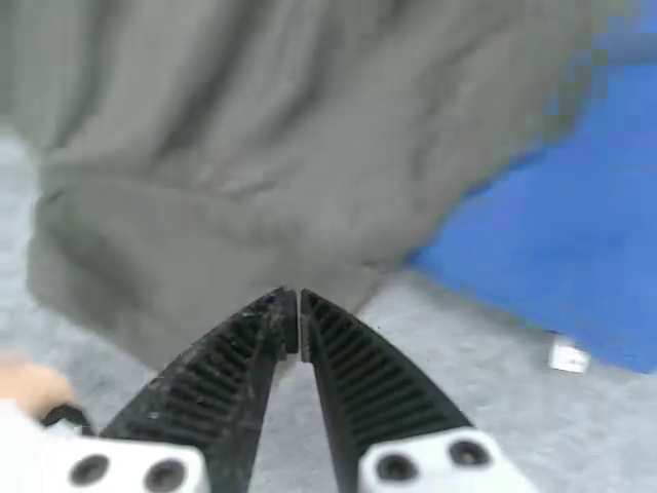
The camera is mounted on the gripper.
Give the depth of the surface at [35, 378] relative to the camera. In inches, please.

7.8 in

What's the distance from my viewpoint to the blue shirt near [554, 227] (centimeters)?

18.4 cm

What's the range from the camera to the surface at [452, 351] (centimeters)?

23.0 cm

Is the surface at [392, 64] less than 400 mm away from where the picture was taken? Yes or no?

yes

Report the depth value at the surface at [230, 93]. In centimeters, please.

16.8 cm

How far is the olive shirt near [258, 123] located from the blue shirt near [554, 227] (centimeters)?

12.2 cm

